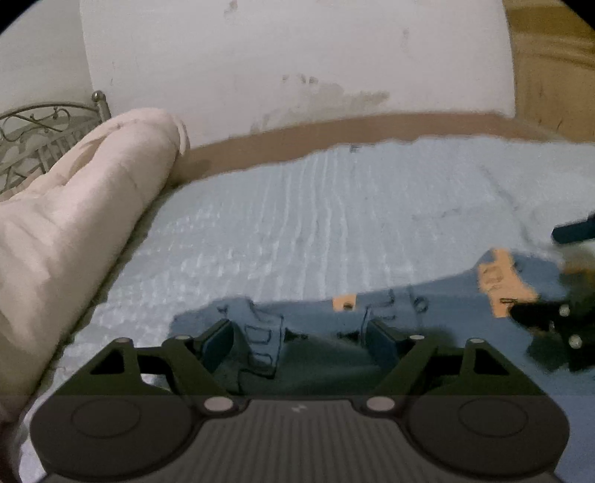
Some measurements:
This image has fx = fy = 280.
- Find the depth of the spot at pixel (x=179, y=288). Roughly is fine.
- ~11 in.
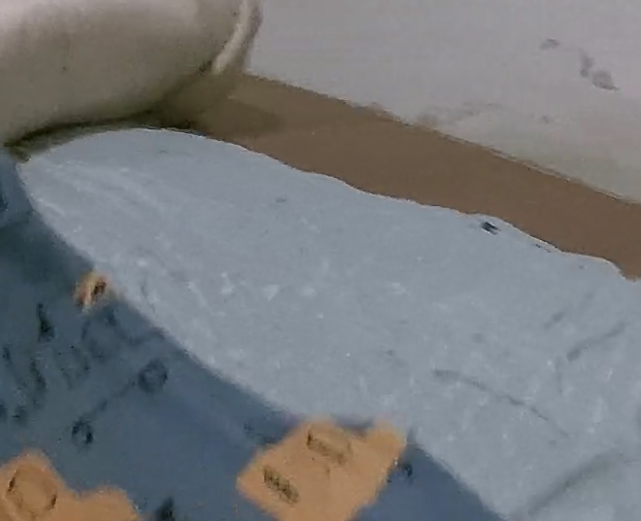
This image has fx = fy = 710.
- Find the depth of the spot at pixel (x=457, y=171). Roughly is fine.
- ~45 in.
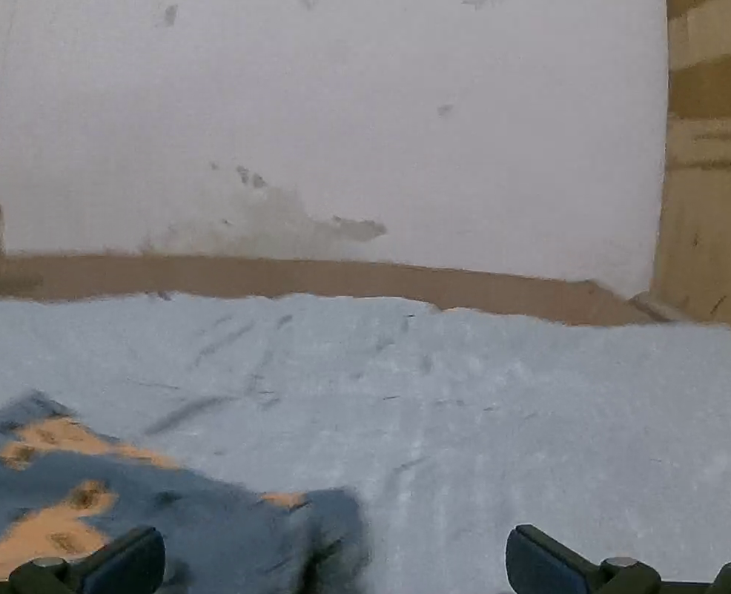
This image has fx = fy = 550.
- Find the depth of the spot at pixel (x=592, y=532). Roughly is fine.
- ~9 in.
